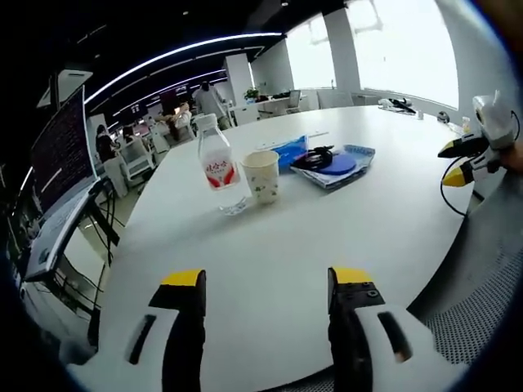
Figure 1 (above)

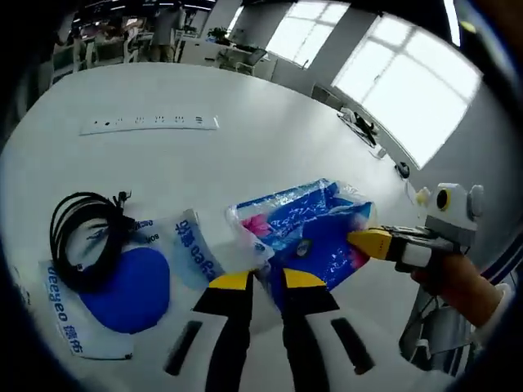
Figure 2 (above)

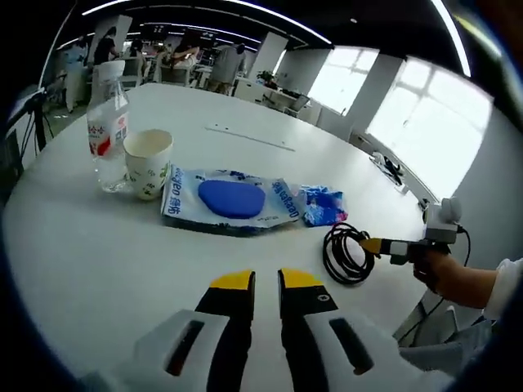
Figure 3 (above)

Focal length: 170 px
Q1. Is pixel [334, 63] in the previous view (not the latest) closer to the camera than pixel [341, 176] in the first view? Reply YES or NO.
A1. NO

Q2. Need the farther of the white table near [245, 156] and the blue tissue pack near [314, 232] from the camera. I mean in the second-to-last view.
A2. white table

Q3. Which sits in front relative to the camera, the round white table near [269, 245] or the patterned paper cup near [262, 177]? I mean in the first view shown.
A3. round white table

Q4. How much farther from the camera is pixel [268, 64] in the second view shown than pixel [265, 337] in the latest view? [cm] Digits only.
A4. 255.9

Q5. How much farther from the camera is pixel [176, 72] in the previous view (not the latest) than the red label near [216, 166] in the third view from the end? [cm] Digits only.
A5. 21.4

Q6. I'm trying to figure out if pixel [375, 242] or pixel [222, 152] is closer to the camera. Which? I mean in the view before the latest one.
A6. pixel [375, 242]

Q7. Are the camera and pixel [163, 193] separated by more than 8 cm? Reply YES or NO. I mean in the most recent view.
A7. YES

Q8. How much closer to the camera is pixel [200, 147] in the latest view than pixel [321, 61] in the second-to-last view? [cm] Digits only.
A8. 182.9

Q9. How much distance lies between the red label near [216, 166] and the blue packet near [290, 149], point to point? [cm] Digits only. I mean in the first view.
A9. 21.2

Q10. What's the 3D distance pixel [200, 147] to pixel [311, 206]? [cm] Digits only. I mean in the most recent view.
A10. 26.6

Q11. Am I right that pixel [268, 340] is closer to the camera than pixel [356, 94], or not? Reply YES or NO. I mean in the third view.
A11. YES

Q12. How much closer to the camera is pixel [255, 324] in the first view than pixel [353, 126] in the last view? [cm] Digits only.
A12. 258.5

